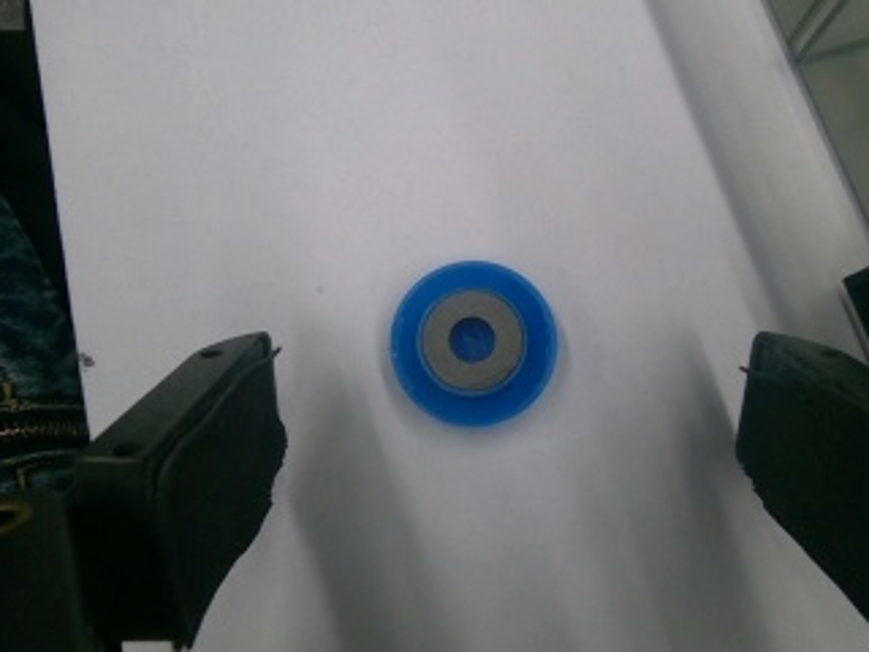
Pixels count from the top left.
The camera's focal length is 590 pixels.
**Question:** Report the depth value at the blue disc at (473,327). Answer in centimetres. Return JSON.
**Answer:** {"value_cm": 10.4}

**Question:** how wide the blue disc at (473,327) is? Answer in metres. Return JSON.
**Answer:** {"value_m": 0.028}

